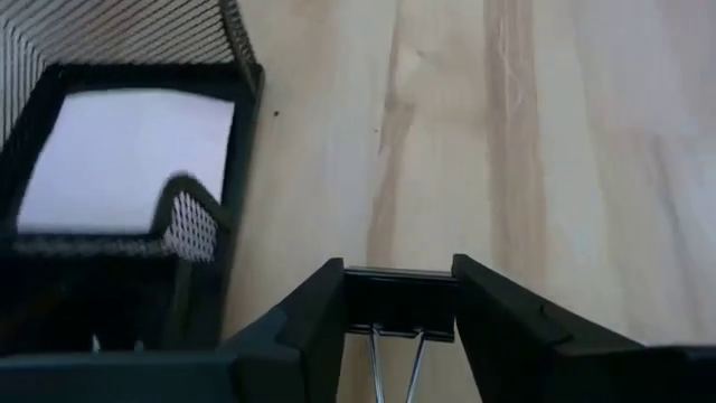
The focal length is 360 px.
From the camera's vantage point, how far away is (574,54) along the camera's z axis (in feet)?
0.590

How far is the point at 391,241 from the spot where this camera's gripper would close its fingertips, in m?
0.031

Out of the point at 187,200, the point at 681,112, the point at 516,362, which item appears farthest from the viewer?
the point at 681,112

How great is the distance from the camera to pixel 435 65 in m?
0.178

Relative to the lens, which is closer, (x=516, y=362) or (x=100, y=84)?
(x=516, y=362)

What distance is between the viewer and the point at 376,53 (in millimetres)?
182

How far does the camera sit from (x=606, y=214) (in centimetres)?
14.3

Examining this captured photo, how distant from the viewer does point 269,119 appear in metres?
0.166

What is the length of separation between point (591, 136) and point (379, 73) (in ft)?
0.329

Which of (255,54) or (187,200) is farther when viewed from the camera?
(255,54)

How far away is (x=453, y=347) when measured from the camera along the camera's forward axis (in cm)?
12.4

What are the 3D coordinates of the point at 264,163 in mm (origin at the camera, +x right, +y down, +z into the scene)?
(-41, -18, 156)

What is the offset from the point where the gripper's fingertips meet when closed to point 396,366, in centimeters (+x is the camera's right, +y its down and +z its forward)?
(0.2, 3.5, 1.2)

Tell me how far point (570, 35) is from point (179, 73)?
197 millimetres

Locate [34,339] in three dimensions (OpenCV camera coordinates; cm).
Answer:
(-10.2, 4.2, 11.3)

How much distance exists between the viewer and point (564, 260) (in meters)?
0.136

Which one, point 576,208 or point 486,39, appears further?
point 486,39

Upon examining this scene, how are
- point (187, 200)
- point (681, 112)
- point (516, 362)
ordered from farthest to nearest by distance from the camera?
1. point (681, 112)
2. point (187, 200)
3. point (516, 362)

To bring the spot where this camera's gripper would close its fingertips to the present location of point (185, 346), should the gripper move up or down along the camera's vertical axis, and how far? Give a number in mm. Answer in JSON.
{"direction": "down", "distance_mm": 29}

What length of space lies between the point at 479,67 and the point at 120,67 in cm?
17.6

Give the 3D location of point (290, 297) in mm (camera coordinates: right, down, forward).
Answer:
(-15, 20, 79)

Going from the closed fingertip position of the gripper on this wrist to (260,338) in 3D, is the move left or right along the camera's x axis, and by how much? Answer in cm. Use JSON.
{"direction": "left", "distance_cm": 2.7}

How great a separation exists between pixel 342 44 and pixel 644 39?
15.5 cm

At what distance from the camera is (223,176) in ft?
0.497

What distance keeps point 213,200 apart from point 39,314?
2.50 inches

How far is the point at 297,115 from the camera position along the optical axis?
167 mm

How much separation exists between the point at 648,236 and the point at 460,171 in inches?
2.98
